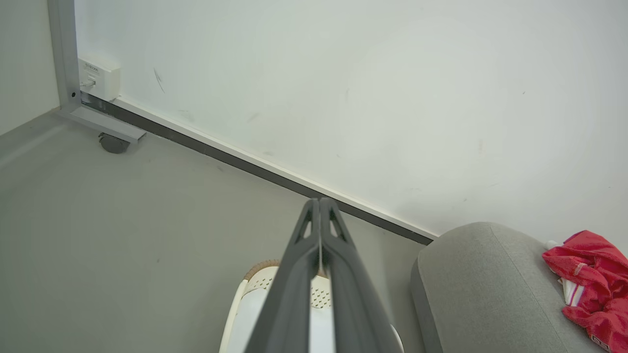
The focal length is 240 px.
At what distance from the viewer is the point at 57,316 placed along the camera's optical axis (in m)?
0.361

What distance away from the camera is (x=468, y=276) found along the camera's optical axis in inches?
21.36

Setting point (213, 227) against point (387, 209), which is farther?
point (387, 209)

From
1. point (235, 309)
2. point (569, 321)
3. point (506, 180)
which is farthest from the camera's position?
point (506, 180)

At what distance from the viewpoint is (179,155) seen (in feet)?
2.362

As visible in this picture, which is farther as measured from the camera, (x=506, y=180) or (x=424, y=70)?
(x=506, y=180)

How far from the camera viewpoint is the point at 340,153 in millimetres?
746

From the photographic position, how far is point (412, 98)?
63.3 centimetres

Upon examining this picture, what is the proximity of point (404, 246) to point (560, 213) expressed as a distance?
576 millimetres

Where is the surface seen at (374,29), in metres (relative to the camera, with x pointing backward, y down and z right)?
(-0.541, -0.367, 0.140)

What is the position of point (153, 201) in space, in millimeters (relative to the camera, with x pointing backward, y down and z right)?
(-580, 34, -394)

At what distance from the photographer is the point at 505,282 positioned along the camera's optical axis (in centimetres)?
47.9

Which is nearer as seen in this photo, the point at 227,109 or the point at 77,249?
the point at 77,249

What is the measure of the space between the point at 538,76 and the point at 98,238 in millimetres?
1082

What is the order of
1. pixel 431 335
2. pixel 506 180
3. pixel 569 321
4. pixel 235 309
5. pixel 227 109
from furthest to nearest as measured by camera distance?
pixel 506 180
pixel 227 109
pixel 431 335
pixel 569 321
pixel 235 309

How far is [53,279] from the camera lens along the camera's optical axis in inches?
15.37

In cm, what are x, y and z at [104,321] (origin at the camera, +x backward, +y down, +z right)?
(-38.8, 22.7, -35.7)

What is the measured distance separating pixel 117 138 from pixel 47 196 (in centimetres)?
19.6

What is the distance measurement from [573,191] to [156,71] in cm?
135.7

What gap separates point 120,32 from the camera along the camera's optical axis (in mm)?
566

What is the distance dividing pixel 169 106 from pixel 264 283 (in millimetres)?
571

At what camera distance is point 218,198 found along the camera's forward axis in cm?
67.8

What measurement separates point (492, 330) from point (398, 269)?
37.1 cm
